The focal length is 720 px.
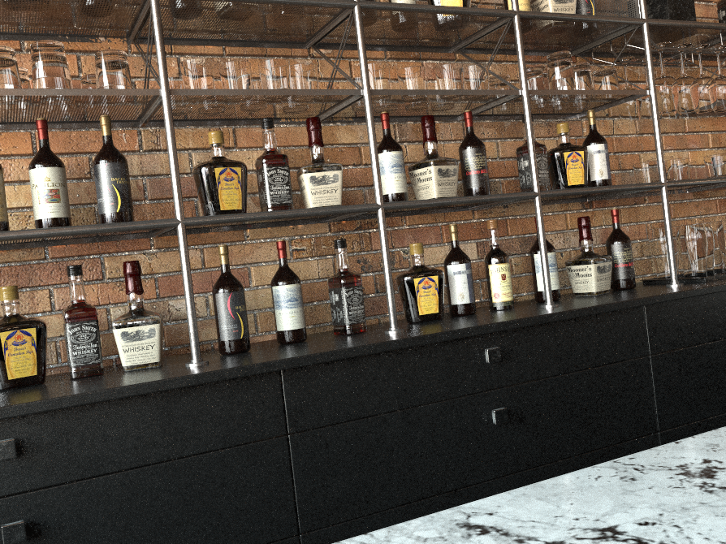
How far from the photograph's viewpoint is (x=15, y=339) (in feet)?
5.53

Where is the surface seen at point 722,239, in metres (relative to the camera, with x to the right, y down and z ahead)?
(1.36, -0.12, 2.77)

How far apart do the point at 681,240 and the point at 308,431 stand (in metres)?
1.66

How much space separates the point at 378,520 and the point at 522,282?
1178 mm

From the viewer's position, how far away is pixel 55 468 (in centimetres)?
150

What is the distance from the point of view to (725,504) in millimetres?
521

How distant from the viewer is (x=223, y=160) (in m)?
1.94

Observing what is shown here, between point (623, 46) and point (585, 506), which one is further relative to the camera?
point (623, 46)

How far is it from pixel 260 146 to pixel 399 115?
0.51 metres

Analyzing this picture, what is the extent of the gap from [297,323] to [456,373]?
461mm

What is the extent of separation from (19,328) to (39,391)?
188 mm

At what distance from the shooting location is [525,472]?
6.73 ft

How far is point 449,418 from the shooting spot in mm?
1944

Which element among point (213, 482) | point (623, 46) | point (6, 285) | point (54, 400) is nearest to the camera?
point (54, 400)

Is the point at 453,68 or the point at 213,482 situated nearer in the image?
the point at 213,482

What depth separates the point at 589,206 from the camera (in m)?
2.85

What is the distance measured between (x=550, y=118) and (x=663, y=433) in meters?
1.22

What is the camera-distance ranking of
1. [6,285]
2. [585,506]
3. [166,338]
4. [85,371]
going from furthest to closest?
1. [166,338]
2. [6,285]
3. [85,371]
4. [585,506]

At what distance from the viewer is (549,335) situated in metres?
2.11

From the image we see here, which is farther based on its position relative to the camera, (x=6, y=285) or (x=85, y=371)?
(x=6, y=285)

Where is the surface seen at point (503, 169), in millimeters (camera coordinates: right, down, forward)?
(519, -379, 2672)

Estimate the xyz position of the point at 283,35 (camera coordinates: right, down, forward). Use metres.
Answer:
(-0.24, -0.73, 2.22)

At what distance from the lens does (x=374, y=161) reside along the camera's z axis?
2.01 metres
